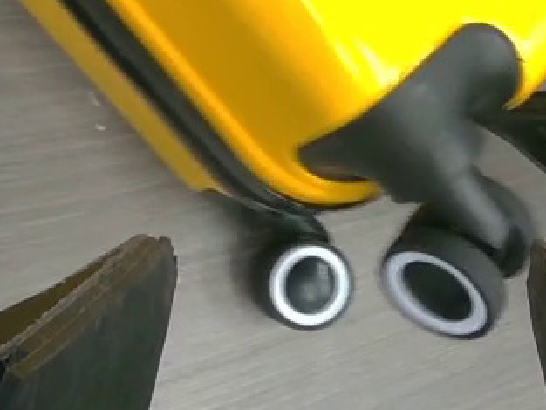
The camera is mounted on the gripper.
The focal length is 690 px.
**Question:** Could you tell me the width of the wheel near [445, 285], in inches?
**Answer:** about 2.0 inches

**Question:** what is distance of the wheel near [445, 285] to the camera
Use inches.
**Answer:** about 10.8 inches

